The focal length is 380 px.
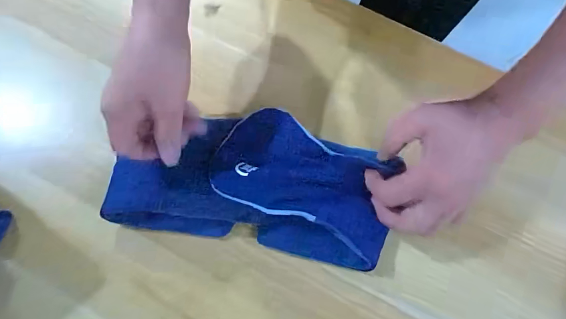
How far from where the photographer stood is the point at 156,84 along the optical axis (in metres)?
0.301

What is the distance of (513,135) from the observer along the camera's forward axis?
1.039 ft

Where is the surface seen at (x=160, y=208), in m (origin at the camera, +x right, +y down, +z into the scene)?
(-0.120, 0.047, 0.366)

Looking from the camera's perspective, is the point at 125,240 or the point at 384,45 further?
the point at 384,45

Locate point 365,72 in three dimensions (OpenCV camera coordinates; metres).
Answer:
(0.094, -0.099, 0.425)

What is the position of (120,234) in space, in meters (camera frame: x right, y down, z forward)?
(-0.162, 0.075, 0.375)

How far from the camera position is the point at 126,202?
14.22 inches

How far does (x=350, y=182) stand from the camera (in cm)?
38.2

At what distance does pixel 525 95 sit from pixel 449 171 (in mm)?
86

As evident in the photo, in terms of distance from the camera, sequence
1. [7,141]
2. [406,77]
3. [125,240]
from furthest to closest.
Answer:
[7,141] > [406,77] > [125,240]

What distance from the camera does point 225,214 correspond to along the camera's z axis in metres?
0.379

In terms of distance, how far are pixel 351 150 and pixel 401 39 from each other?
0.490 feet

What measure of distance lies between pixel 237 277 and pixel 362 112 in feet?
0.734

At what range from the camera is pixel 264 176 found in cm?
38.3

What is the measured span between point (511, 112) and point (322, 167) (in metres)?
0.175

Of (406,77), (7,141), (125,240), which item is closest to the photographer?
(125,240)

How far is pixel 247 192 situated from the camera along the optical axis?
37.6cm

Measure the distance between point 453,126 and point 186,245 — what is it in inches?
10.87

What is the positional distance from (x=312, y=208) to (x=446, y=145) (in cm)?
13.9

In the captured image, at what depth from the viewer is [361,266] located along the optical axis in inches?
14.20

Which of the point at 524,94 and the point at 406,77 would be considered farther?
the point at 406,77

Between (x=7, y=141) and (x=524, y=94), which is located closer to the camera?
(x=524, y=94)

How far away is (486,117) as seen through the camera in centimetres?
31.6
